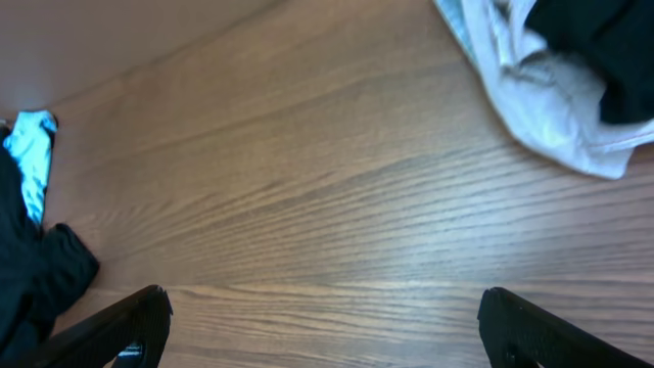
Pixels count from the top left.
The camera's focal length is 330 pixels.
### Depth to point 312,199, please. Answer in centimetres. Format: JSON
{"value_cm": 37.5}

### Out of point 250,275 and point 67,289, which is closer in? Format: JSON
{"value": "point 250,275"}

### Please tell me the depth of point 192,251 as seen from the camera. Answer in centimetres. Format: JSON
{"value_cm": 44.0}

### Estimate depth: point 83,318. Answer in centimetres. Format: JSON
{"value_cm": 51.5}

